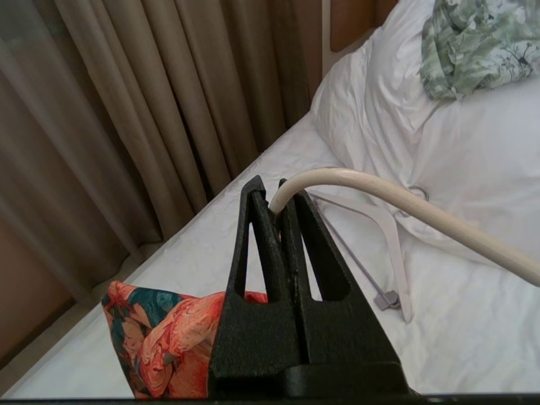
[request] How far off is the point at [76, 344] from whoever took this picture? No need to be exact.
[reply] approximately 83 cm
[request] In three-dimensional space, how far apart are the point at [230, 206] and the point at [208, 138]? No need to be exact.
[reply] approximately 73 cm
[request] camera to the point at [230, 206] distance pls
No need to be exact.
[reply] approximately 112 cm
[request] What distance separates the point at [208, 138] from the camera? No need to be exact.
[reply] approximately 175 cm
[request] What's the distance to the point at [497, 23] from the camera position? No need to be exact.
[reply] approximately 79 cm
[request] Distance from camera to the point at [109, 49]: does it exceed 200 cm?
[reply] no
